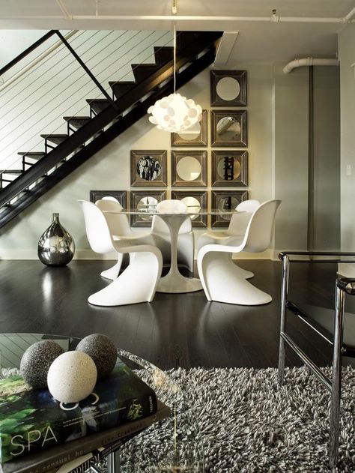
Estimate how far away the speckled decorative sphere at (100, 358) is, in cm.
84.9
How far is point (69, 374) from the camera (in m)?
0.73
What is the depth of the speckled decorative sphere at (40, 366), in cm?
82.1
